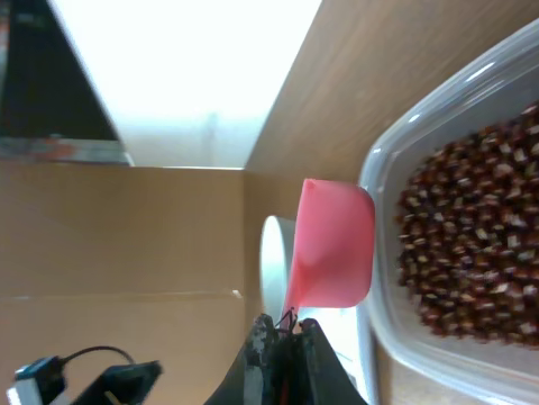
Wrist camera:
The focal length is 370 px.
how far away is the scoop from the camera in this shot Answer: roughly 10.4 cm
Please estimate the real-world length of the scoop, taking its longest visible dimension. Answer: roughly 3.8 cm
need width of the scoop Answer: roughly 2.3 cm
